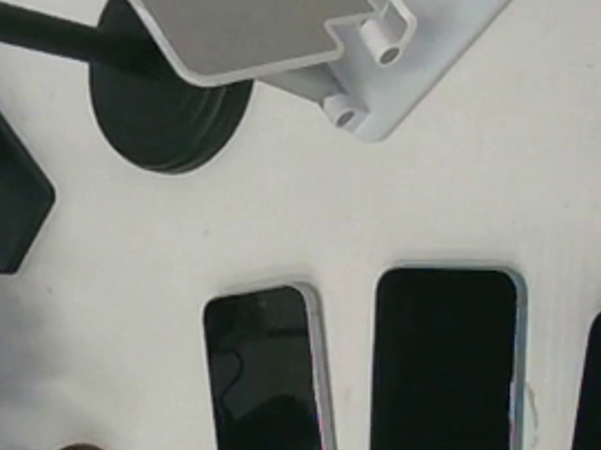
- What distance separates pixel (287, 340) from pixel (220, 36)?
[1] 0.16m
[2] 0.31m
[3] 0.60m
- 1
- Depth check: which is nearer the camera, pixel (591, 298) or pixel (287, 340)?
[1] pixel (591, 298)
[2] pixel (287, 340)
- 1
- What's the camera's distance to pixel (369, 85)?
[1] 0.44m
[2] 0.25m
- 1
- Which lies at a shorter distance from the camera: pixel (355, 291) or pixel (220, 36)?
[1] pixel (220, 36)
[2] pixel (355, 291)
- 1
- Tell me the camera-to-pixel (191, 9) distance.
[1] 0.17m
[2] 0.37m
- 2
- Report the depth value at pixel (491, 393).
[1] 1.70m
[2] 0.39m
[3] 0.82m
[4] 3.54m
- 2
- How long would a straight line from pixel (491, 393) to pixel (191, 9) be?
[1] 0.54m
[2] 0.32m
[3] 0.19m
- 3
